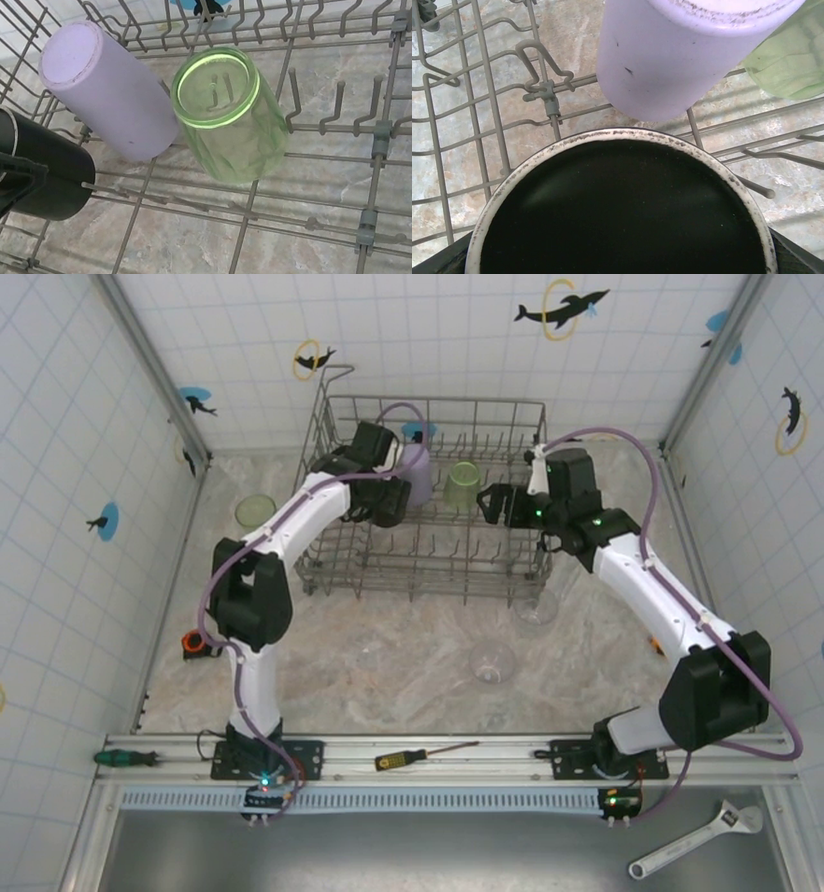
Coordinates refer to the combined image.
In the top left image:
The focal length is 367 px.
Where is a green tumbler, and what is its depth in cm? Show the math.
Position in the image: (229, 113)
Endpoints: (185, 135), (274, 95)
Size in pixels = √((274 - 185)² + (135 - 95)²) = 98 px
Actual size ≈ 6.9 cm
Distance from the camera = focal length × actual size / size in pixels = 367 × 6.9 / 98 = 25.8 cm
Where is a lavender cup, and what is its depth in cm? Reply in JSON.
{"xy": [108, 90], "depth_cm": 27.8}
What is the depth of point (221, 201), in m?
0.361
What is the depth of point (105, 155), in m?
0.456
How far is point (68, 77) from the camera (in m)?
0.268
